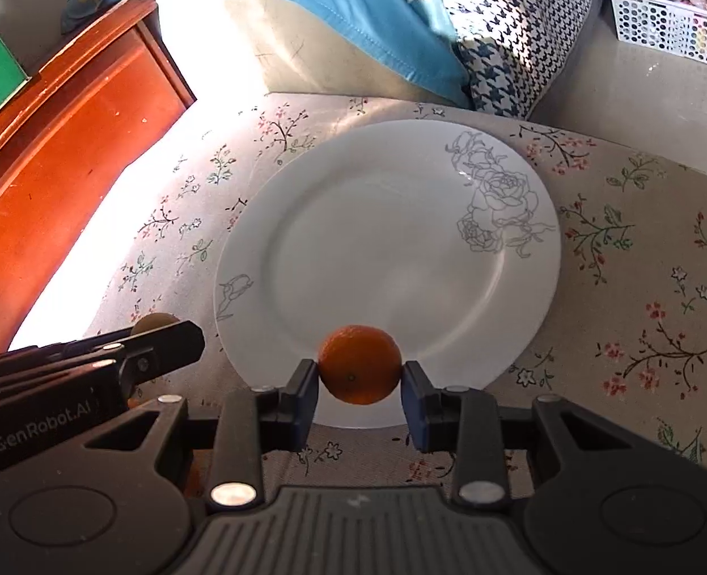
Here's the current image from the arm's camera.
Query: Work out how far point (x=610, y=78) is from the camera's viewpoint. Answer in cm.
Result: Looks like 75.6 cm.
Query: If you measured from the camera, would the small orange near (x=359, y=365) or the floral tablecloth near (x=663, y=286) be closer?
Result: The small orange is the nearer one.
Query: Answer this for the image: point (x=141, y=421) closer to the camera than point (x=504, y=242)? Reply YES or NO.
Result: YES.
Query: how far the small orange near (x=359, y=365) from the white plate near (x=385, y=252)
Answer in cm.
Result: It's about 11.2 cm.
